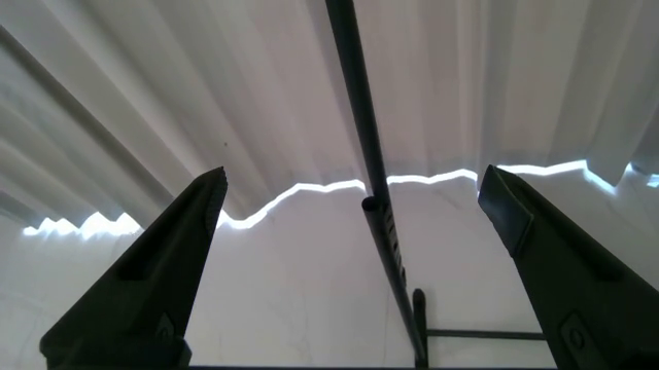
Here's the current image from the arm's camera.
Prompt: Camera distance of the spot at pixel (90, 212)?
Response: around 4.7 ft

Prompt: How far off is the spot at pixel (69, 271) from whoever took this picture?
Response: around 4.6 ft

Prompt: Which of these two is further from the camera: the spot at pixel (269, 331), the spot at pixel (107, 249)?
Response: the spot at pixel (107, 249)

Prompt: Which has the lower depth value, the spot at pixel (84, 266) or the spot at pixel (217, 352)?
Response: the spot at pixel (217, 352)

